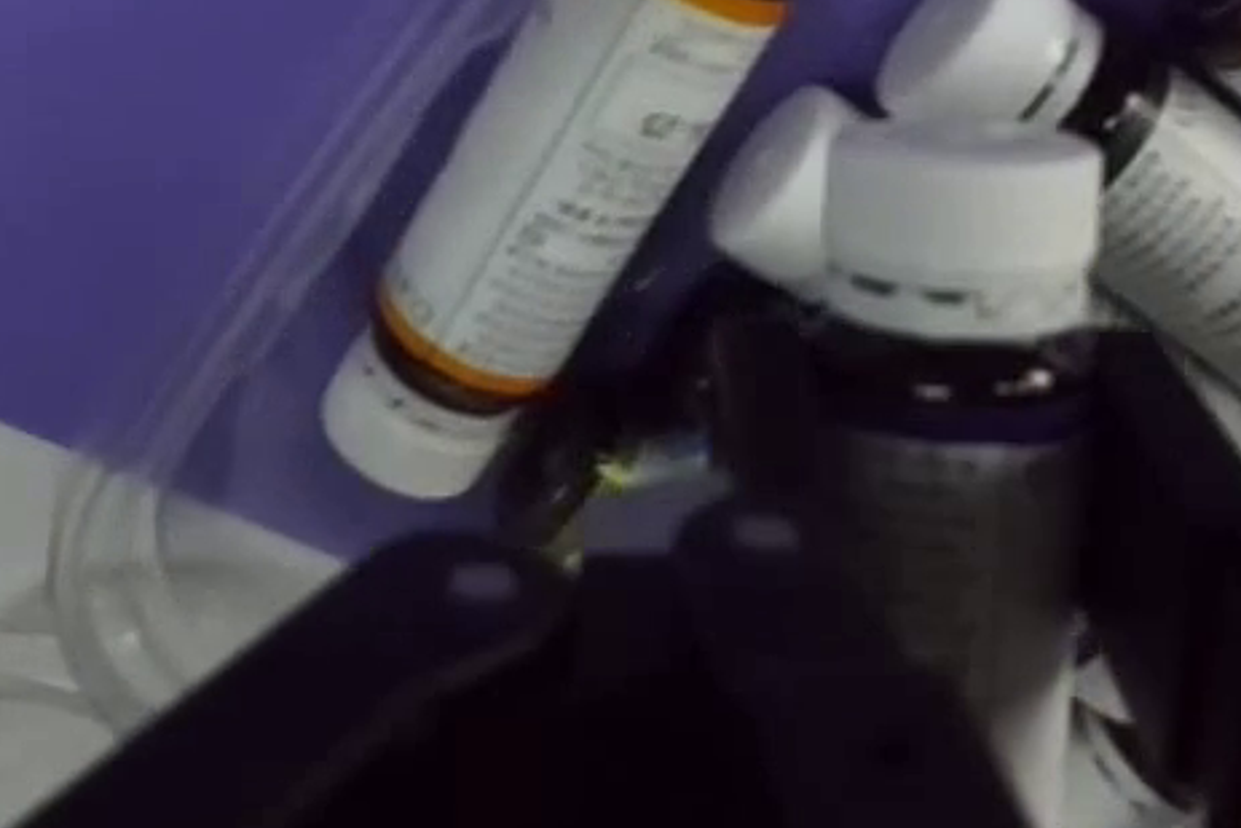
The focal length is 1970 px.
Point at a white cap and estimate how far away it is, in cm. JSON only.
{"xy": [995, 41], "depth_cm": 20.7}
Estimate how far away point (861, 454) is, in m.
0.160
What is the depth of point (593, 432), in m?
0.244
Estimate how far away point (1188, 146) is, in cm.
21.0
